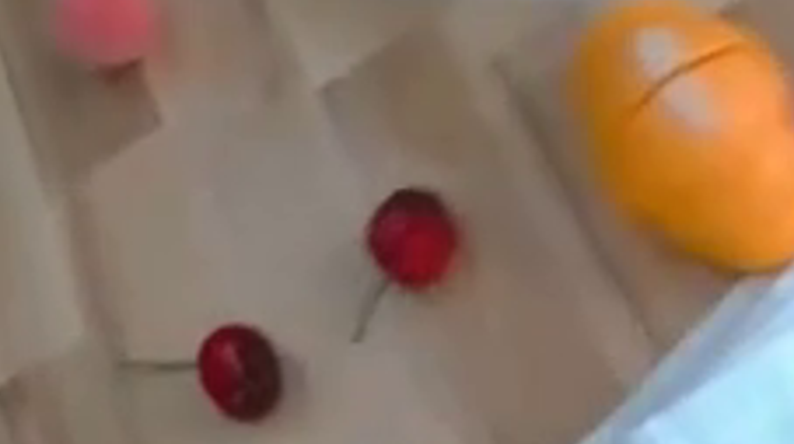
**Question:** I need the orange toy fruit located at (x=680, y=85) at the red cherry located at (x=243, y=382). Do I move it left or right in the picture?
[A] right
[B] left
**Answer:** B

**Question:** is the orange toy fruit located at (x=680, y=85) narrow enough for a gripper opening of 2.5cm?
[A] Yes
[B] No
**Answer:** B

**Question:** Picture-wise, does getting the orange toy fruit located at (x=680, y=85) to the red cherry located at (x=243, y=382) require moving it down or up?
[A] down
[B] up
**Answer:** A

